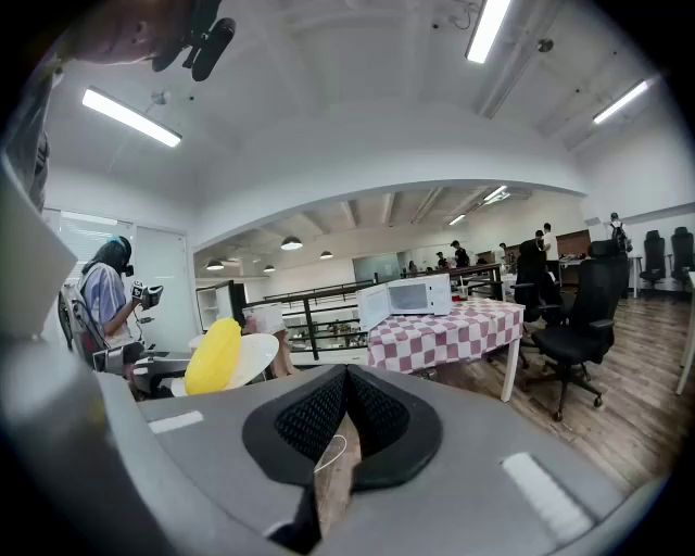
Give the pixel coordinates of the white microwave.
(418, 295)
